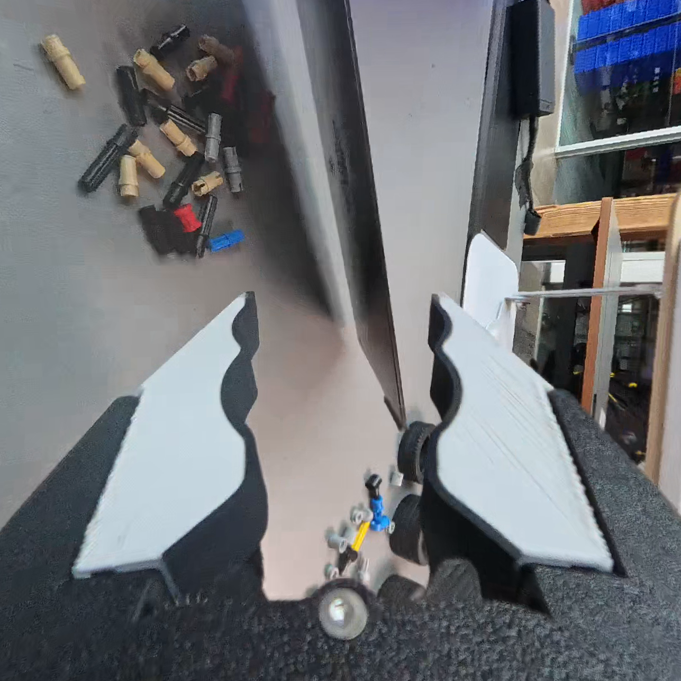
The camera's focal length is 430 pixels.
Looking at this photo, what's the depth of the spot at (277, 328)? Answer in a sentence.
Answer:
The spot at (277, 328) has a depth from the camera of 19.4 centimeters.
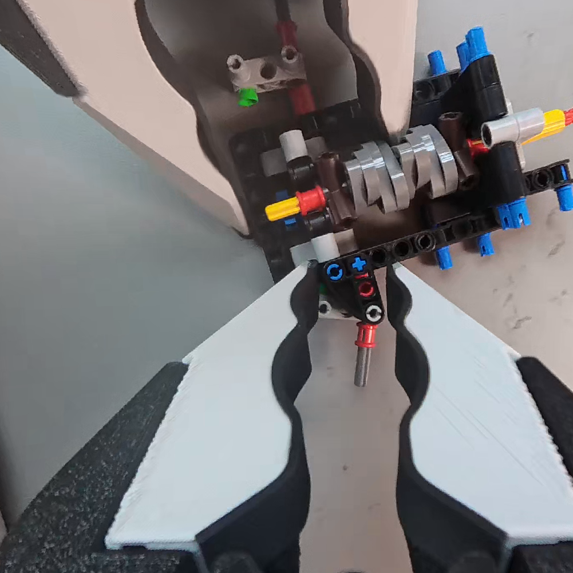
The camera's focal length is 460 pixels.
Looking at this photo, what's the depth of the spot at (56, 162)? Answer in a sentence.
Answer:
The spot at (56, 162) has a depth from the camera of 17.6 centimeters.
